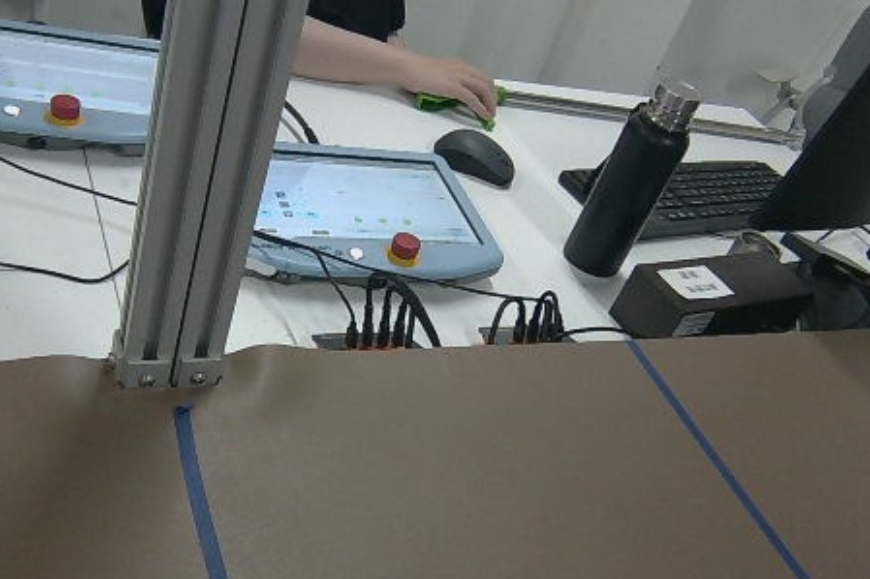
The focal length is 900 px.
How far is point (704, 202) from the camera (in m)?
1.241
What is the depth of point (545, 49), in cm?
257.4
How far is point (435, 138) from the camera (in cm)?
119.1
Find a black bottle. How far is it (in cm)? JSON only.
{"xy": [628, 184], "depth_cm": 97.7}
